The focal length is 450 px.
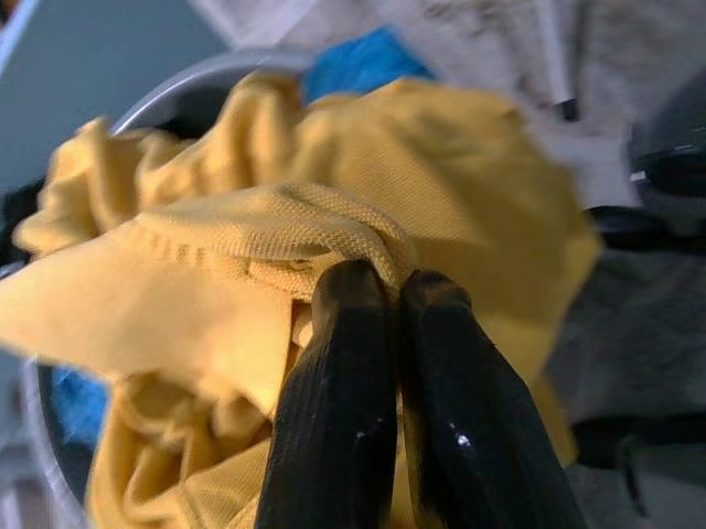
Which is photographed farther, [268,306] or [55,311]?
[55,311]

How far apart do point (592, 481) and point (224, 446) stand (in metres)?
0.64

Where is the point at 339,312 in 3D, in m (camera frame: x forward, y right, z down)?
(0.071, -0.003, 0.008)

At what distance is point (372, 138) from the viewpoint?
0.14m

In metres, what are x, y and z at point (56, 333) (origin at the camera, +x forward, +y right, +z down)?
(0.158, -0.106, 0.025)

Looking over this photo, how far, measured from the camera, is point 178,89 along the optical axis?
30.2 cm

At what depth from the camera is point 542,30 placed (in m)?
0.81

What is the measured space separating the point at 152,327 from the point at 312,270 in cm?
6.9

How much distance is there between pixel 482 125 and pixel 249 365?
0.375 ft

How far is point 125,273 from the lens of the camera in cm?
13.9

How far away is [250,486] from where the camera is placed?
12.0 centimetres

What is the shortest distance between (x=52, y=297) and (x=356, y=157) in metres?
0.12

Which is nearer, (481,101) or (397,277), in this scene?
(397,277)

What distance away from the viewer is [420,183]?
0.12 m

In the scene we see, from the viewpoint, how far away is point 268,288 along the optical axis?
0.366ft

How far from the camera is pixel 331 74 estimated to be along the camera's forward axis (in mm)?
229

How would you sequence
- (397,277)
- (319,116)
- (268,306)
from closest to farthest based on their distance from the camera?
(397,277)
(268,306)
(319,116)

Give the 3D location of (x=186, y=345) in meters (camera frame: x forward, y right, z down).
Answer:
(0.138, -0.052, 0.025)

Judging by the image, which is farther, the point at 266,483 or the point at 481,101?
the point at 481,101

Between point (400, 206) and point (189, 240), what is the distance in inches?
2.21

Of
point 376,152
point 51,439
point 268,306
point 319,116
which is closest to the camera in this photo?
point 268,306

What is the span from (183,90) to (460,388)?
0.30 m

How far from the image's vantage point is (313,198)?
101 mm
